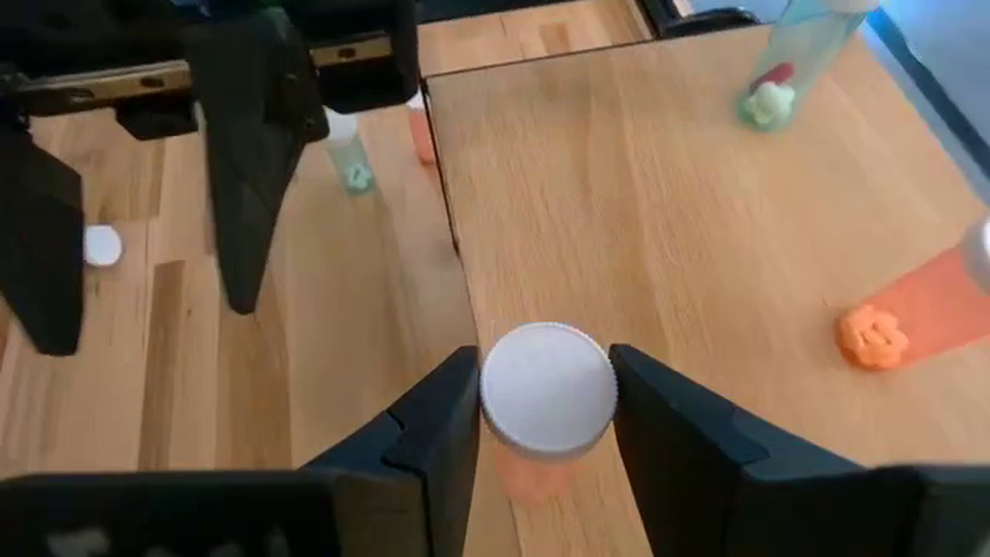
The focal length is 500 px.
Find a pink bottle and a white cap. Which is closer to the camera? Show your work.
Pink bottle: at (922, 317), depth ≈ 13.9 cm
White cap: at (548, 373), depth ≈ 9.9 cm
Depths: 9.9 < 13.9
Closer: white cap
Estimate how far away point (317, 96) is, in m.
0.169
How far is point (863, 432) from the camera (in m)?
0.152
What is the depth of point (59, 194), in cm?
15.7
